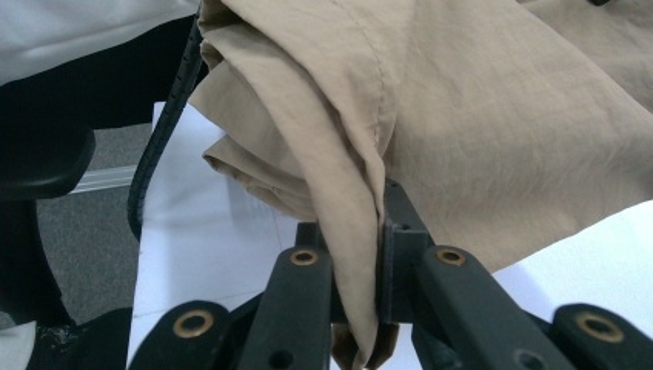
the depth at the spot at pixel (204,139) in centimetres? No need to be exact. Format: JSON
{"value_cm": 34}
How far is the spot at pixel (256,221) to the spot at pixel (204,139) in centimetres? No need to be exact. Format: JSON
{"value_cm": 12}
Depth of the spot at pixel (256,221) from the viewer in centimetres? No need to be exact. Format: JSON
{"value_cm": 28}
In this image, which is closer: the spot at pixel (19,150) or the spot at pixel (393,253)? Format: JSON
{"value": "spot at pixel (393,253)"}
the spot at pixel (241,222) further than 20 centimeters from cam
Format: JSON
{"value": true}
